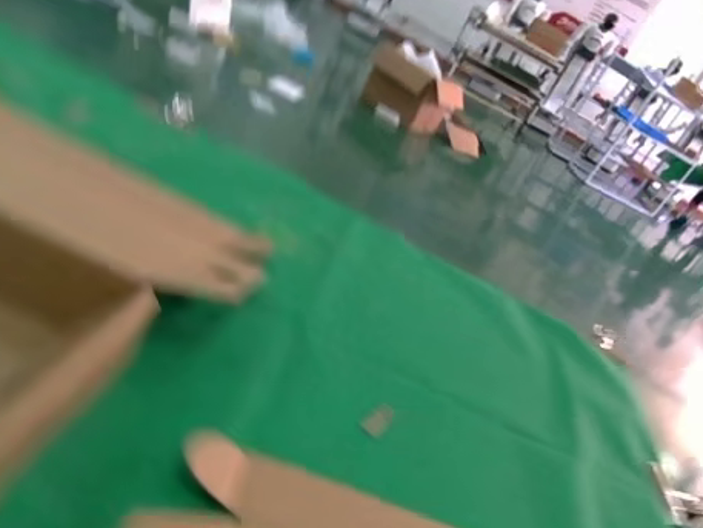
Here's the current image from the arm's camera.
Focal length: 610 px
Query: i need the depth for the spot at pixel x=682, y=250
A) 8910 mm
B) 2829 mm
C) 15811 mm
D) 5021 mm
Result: D
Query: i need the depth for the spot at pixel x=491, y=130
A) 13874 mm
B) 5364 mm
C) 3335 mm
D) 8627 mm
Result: B
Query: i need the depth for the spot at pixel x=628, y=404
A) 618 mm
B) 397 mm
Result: A
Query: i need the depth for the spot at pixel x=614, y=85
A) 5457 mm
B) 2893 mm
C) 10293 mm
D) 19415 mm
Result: A
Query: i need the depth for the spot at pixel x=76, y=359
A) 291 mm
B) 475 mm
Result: A
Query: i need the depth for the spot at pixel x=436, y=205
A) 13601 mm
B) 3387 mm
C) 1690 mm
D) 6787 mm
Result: B
